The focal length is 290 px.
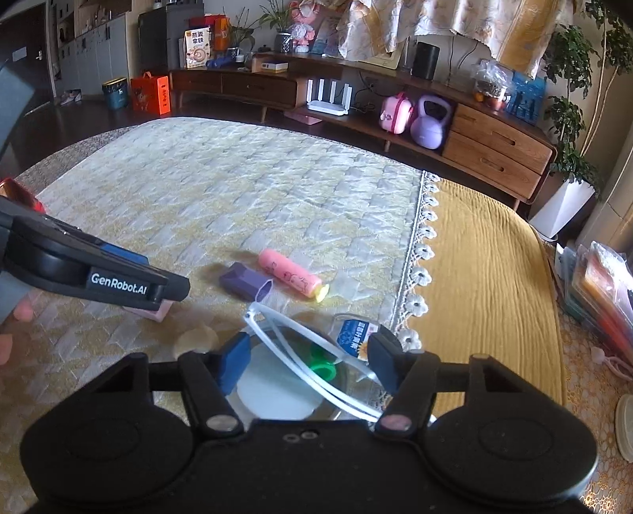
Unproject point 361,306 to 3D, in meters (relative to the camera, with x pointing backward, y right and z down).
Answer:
(-0.221, 0.038, 0.028)

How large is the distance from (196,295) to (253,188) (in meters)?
0.153

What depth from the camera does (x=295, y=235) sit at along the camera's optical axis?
0.882 ft

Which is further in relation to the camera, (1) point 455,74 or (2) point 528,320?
(1) point 455,74

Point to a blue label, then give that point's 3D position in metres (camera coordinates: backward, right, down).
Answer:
(354, 334), at (-0.185, 0.028, 0.042)

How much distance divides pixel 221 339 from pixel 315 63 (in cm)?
163.4

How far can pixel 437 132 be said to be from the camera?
1.189m

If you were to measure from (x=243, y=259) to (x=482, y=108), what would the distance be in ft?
4.412

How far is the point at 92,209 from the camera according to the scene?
0.901 ft

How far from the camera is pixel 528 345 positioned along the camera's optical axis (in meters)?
0.206

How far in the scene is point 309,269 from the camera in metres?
0.242

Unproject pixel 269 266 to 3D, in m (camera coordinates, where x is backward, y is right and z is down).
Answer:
(-0.226, -0.032, -0.003)

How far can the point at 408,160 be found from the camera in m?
1.438

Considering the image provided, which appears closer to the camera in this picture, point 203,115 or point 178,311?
point 178,311

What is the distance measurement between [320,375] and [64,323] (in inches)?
8.22

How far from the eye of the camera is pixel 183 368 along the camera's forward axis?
0.079 m

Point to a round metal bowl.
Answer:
[348, 380]

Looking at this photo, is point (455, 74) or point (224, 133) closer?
point (224, 133)

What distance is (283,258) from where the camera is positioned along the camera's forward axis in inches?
8.90
